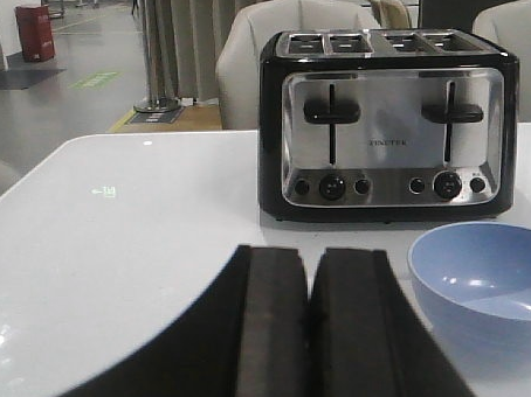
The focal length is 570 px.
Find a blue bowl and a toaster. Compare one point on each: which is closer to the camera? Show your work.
Blue bowl: at (502, 286), depth ≈ 46.0 cm
Toaster: at (387, 125), depth ≈ 56.3 cm
Depths: 46.0 < 56.3
Closer to the camera: blue bowl
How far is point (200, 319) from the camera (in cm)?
8.7
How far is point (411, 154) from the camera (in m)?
0.574
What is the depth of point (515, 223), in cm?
60.6
